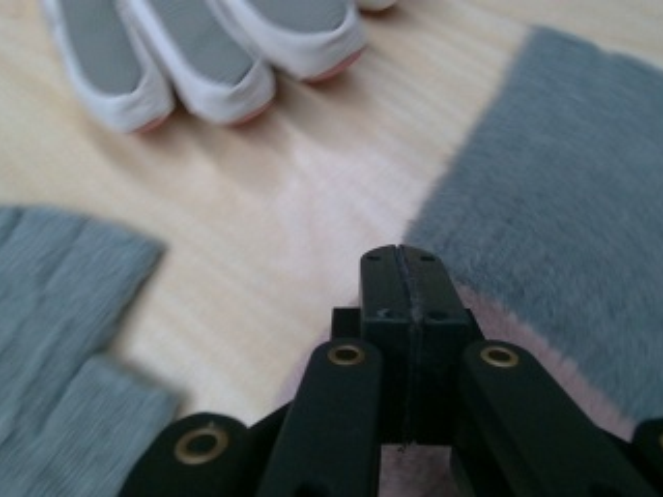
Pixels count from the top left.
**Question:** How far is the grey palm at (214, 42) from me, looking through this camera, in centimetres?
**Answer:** 13.9 cm or so.

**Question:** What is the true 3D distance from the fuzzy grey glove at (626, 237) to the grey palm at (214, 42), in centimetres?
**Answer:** About 13.5 cm, straight-line.

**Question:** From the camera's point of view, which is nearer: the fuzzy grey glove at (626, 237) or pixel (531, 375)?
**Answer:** Pixel (531, 375) is the nearer one.

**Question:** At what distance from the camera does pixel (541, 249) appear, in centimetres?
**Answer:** Close to 12.6 cm.

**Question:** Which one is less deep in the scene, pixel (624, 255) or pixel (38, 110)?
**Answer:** Pixel (624, 255) is the nearer one.

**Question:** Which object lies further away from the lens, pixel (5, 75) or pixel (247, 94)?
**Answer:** Probably pixel (5, 75).

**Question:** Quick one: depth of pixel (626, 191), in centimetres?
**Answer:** 13.0 cm or so.

